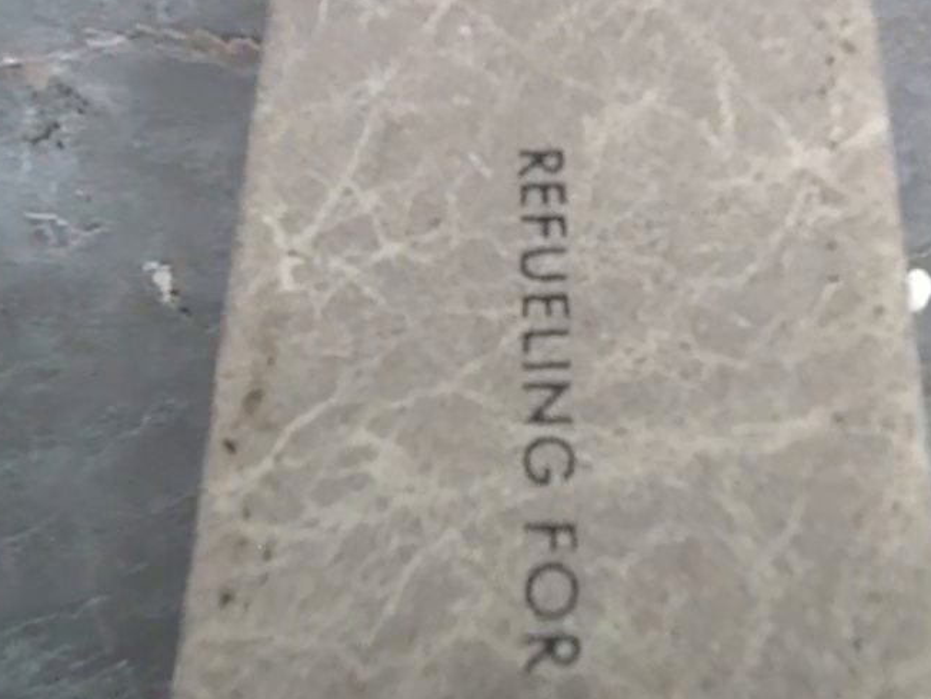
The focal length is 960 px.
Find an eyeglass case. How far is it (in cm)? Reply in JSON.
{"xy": [583, 389], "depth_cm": 8.9}
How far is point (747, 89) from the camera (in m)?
0.102
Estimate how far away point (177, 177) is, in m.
0.135
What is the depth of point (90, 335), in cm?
13.0
